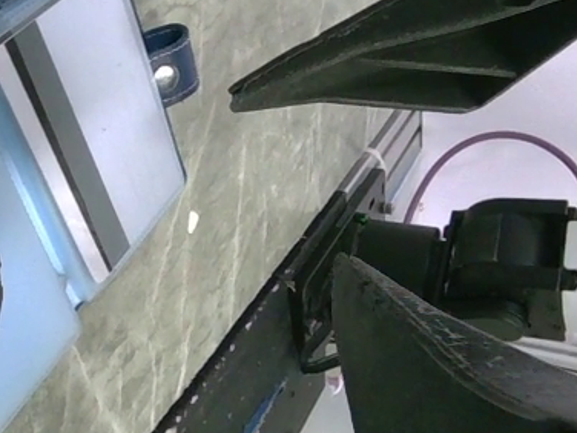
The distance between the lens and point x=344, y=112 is 47.9 cm.
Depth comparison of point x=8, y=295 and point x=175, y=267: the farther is point x=175, y=267.
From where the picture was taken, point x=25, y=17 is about 16.3 cm away.
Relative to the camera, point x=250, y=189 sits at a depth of 34.3 cm.
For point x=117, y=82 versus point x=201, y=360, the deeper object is point x=201, y=360.
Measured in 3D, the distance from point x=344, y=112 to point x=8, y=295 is 34.3 cm.
